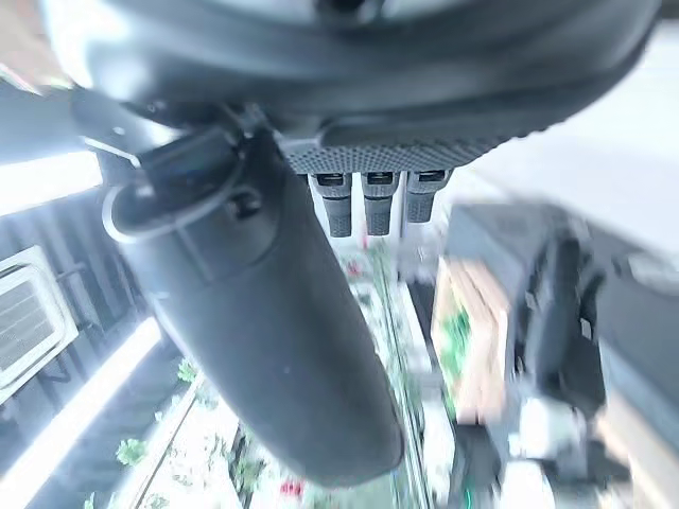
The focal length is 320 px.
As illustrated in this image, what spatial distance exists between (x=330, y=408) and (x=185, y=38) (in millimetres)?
75

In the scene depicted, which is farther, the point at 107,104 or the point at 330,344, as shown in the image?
the point at 330,344

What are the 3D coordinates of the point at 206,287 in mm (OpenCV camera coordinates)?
(-24, 4, 59)

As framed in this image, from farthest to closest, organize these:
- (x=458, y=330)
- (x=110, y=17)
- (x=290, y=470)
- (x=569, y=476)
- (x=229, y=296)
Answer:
(x=458, y=330) → (x=569, y=476) → (x=290, y=470) → (x=229, y=296) → (x=110, y=17)

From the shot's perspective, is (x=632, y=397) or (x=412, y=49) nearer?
(x=412, y=49)

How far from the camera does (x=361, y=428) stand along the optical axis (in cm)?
8.2

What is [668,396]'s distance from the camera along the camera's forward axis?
1.486 ft

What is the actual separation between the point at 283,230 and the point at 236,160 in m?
0.01

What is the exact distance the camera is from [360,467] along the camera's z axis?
0.08 meters

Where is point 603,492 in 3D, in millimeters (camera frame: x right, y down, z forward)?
(213, 184, 254)

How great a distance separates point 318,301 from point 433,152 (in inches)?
2.06

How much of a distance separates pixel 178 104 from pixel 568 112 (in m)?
0.07

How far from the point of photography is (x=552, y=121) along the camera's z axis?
2.48 inches

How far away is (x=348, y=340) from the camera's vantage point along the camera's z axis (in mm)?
80

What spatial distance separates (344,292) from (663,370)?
2.098 ft

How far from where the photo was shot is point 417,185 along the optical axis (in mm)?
108

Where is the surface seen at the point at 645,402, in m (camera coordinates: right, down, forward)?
(0.466, 0.211, 0.482)

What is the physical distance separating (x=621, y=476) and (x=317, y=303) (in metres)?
0.35

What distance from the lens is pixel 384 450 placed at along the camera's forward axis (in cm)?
8.8

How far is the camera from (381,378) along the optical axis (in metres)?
0.09

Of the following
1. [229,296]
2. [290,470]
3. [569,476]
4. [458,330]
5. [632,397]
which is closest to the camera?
[229,296]

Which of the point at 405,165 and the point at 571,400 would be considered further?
the point at 571,400

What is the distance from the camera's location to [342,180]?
0.13 meters
